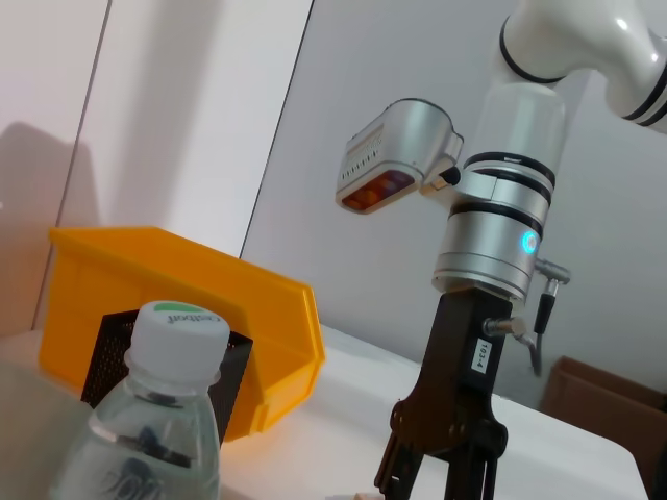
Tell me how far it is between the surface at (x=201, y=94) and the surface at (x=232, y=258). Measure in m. Around 0.24 m, point to point.
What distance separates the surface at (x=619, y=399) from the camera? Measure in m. 2.43 m.
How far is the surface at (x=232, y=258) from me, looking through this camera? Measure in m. It's roughly 0.60 m from the lens.
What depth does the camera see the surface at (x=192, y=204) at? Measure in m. Maybe 0.80 m.
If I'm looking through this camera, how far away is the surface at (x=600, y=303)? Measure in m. About 2.68 m.
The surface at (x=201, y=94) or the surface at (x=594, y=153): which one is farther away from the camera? The surface at (x=594, y=153) is further away.
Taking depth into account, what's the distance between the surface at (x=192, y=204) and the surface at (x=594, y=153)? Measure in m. They're about 2.24 m apart.
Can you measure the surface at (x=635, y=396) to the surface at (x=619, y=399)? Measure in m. Close to 0.29 m.
